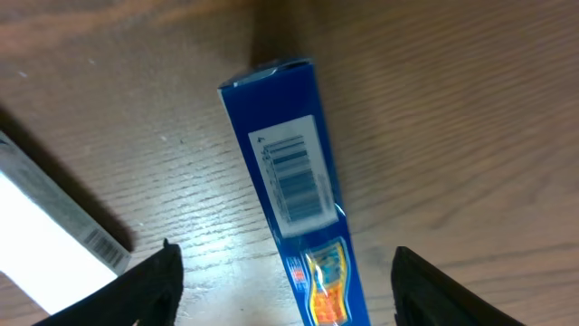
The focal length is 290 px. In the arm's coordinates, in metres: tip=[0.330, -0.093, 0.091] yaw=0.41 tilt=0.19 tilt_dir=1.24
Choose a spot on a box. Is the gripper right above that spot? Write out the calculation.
Box: at (63, 258)
Going straight down, the gripper lands at: (267, 170)
Gap right in the image ≈ -0.122 m
Gap up in the image ≈ -0.043 m
Image right, in the arm's axes = (cos(yaw), sin(yaw)) = (cos(0.41), sin(0.41)) = (0.917, 0.399)
Image up, in the arm's axes = (-sin(yaw), cos(yaw)) = (-0.399, 0.917)
Move = gap right * image right + gap up * image up = -0.122 * (0.917, 0.399) + (-0.043) * (-0.399, 0.917) = (-0.095, -0.088) m
New position = tip + move = (0.330, -0.093) + (-0.095, -0.088) = (0.235, -0.181) m
Length of the move = sqrt((-0.095)^2 + (-0.088)^2) = 0.129 m
Lined up (within 0.02 m)? 0.129 >= 0.02, so no
